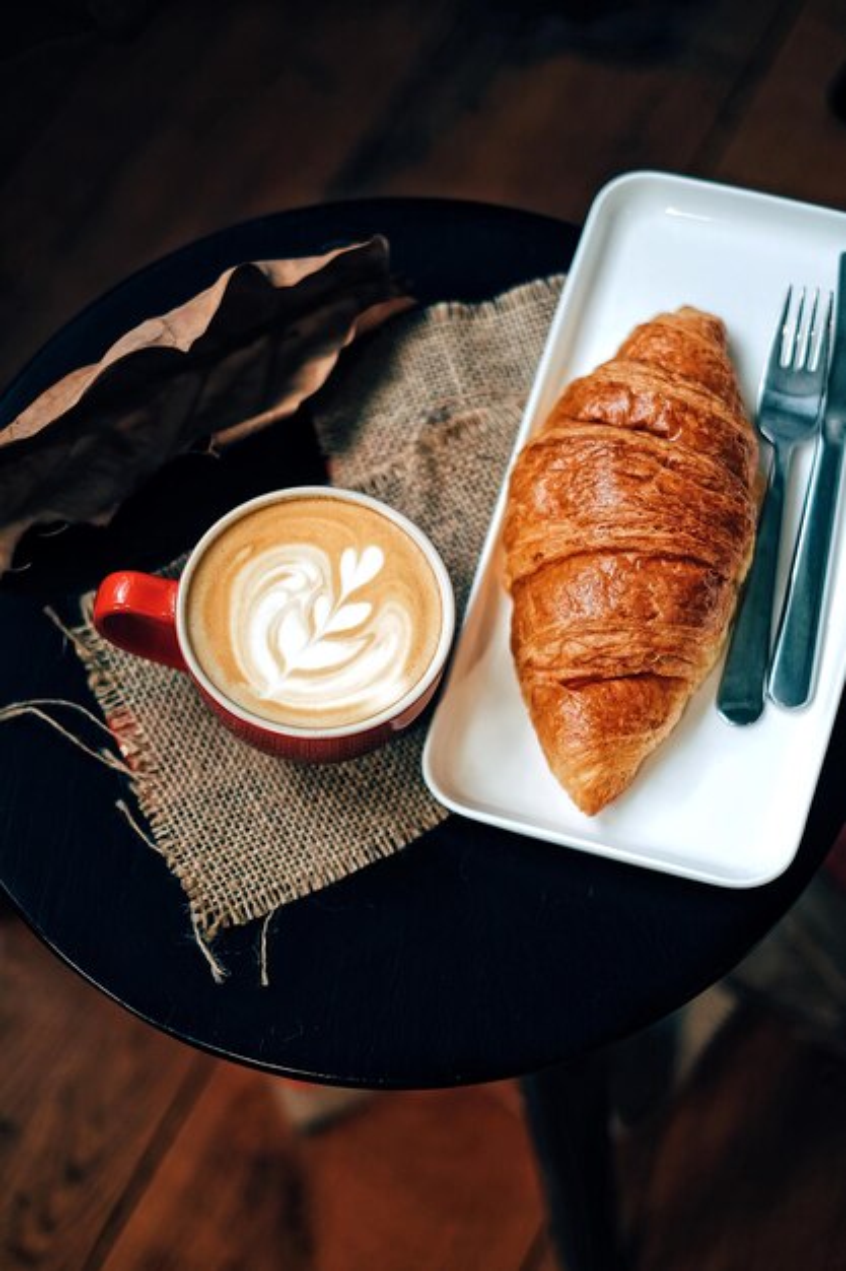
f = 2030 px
The depth of the burlap placemat is 71.8 cm.
The red ceramic mug appears at a camera distance of 64.5 cm.
From the lens, the croissant is about 66.4 cm away.
